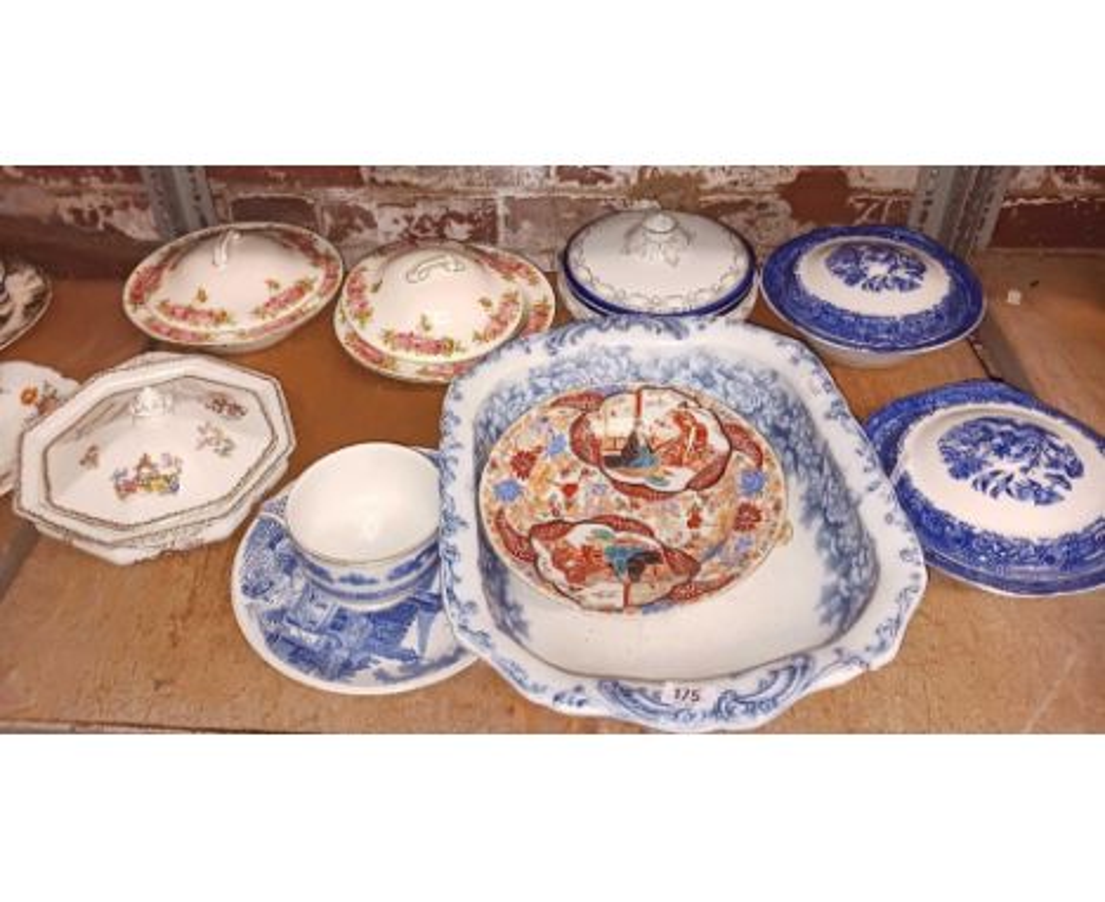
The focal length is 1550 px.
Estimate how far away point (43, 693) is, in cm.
127.0
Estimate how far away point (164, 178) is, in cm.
160.2
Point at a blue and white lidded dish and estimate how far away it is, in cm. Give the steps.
Position in the image: (872, 293)
Edges: (763, 279), (983, 305)
Size in the image = √((983 − 763)² + (305 − 279)²) = 222 px
Actual size ≈ 21.1 cm
Depth = focal length × actual size / size in the image = 1550 × 21.1 / 222 = 147.3 cm
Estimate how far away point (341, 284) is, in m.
1.566
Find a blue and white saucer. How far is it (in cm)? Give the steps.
Position in the image: (336, 626)
Edges: (232, 577), (449, 676)
Size in the image = √((449 − 232)² + (676 − 577)²) = 239 px
Actual size ≈ 19.9 cm
Depth = focal length × actual size / size in the image = 1550 × 19.9 / 239 = 129.1 cm
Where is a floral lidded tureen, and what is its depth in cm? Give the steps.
Position in the image: (154, 456)
Edges: (15, 501), (286, 414)
Size in the image = √((286 − 15)² + (501 − 414)²) = 285 px
Actual size ≈ 25.0 cm
Depth = focal length × actual size / size in the image = 1550 × 25.0 / 285 = 136.0 cm
